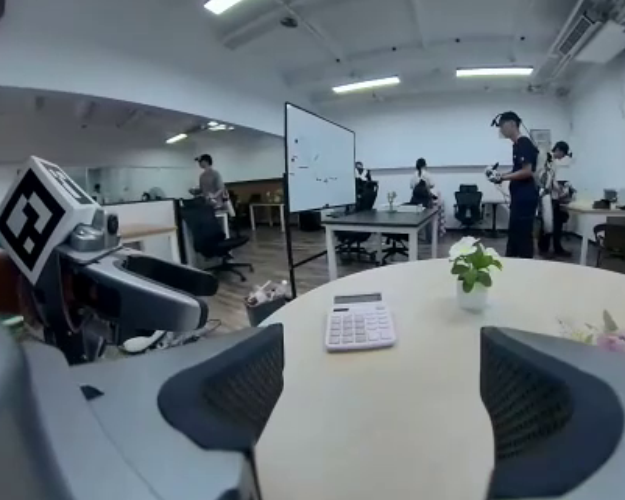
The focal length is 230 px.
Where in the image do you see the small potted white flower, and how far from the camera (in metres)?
(474, 270), 0.390 metres

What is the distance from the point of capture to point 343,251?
146.53 inches

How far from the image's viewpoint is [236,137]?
6.167 meters

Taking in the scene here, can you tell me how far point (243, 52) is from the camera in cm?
344.9

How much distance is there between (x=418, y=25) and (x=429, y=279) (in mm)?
3866

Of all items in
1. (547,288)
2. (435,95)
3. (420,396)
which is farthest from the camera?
(435,95)

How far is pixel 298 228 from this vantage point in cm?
627.1

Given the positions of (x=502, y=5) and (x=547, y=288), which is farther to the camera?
(x=502, y=5)

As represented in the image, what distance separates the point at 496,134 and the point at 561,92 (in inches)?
75.29

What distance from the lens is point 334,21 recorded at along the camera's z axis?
8.405 ft

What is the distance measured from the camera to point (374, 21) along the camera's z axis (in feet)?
8.042

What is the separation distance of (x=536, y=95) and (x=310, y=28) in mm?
4768

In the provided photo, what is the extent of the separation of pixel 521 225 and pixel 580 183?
10.821 ft

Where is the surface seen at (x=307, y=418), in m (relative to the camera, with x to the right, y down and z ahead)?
(-0.015, 0.212, 0.279)

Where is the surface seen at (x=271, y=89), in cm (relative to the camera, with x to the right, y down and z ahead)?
(-97.7, -317.0, 421.6)

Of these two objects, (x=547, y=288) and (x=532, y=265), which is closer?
(x=547, y=288)

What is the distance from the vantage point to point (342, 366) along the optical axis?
36.8 centimetres

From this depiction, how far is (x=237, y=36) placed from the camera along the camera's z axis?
295.2 cm
